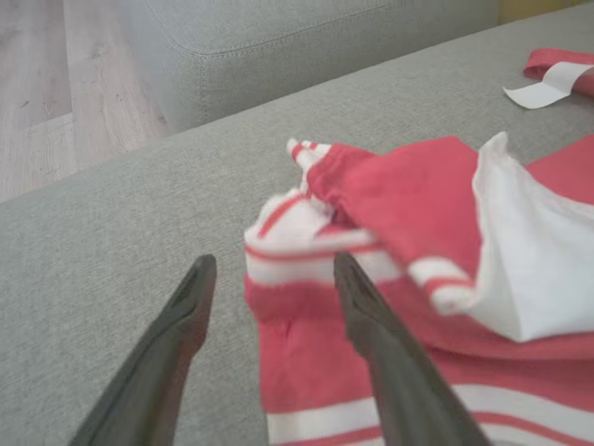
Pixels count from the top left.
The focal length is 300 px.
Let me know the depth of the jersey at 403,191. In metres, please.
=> 0.134
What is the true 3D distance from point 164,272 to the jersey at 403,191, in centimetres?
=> 12.0
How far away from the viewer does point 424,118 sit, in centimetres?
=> 21.2
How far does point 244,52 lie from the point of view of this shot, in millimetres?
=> 380
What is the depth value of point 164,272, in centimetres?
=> 14.8
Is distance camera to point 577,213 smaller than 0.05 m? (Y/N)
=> N
